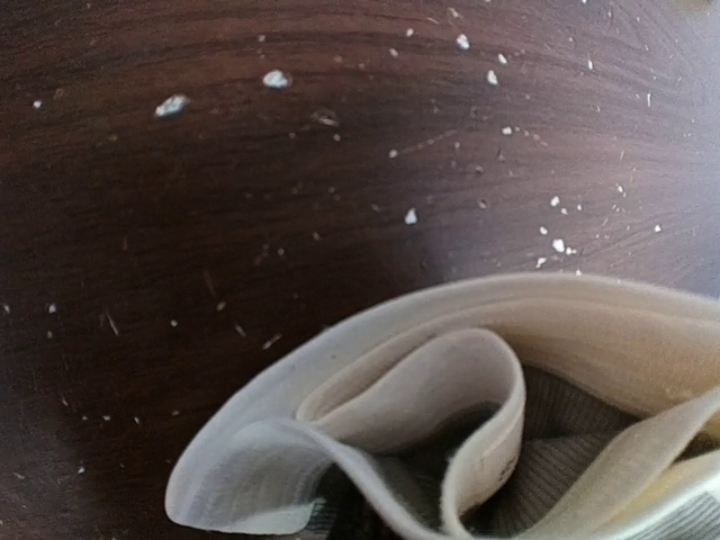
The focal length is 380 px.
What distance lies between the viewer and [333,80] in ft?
0.211

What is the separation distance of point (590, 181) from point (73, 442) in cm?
16.3

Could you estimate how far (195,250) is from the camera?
6.0 centimetres

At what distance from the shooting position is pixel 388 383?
0.071 meters

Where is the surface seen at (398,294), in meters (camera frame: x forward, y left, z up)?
(0.084, -0.006, -0.003)

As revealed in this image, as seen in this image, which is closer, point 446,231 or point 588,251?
point 446,231

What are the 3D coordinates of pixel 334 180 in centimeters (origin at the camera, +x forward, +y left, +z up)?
(7.0, 0.7, 1.9)

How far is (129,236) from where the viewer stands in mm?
54

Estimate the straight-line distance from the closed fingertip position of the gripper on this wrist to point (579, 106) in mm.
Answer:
130

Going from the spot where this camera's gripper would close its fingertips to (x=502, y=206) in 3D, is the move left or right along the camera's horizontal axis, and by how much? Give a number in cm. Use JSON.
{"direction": "right", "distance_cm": 3.4}

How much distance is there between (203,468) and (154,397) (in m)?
0.019

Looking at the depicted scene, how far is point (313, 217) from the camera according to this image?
70mm

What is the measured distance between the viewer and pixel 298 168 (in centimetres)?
6.6

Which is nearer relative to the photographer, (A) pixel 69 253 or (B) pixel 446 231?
(A) pixel 69 253

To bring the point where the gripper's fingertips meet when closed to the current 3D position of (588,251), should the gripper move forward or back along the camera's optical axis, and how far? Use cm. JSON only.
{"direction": "forward", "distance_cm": 3.0}

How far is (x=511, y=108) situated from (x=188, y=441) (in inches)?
4.34

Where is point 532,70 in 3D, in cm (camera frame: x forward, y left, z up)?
(8.9, -4.5, 5.9)

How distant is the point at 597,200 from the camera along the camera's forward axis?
0.393 ft

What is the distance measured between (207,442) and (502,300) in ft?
0.215

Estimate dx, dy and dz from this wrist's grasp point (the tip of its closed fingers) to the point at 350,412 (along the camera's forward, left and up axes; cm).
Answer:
(-2.2, 0.5, 2.6)

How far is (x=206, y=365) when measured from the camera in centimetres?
6.6

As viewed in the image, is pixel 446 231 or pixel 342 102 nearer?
pixel 342 102

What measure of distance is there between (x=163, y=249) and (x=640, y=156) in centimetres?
18.1

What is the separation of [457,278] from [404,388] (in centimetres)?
3.3

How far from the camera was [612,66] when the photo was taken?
4.32 inches

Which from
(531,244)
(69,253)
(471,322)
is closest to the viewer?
(69,253)

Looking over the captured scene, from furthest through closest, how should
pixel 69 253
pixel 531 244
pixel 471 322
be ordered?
1. pixel 531 244
2. pixel 471 322
3. pixel 69 253
